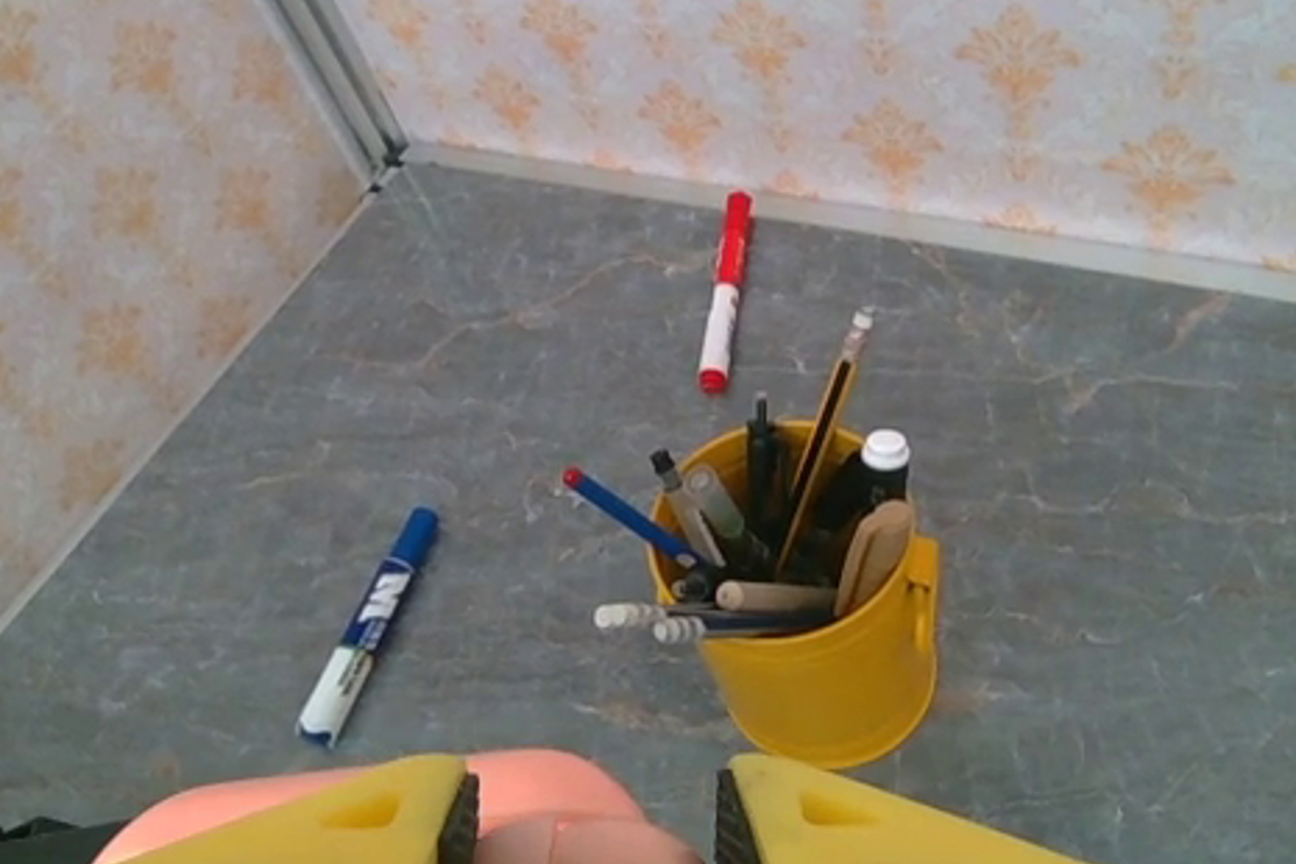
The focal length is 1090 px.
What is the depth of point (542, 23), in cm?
69.5
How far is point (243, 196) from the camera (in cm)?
80.2
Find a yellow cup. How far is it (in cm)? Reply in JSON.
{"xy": [840, 695], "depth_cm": 39.5}
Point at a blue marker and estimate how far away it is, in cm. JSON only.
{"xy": [369, 634], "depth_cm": 53.5}
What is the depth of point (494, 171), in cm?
79.1
